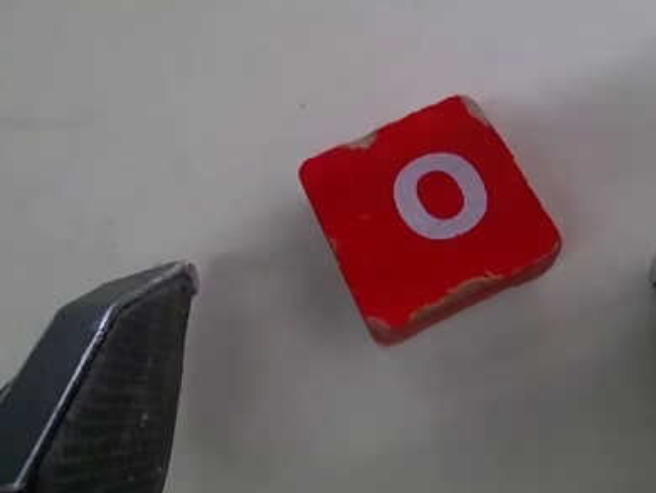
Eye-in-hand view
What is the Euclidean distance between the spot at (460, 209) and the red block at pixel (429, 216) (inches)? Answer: 0.2 inches
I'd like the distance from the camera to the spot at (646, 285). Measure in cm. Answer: 10.2 centimetres
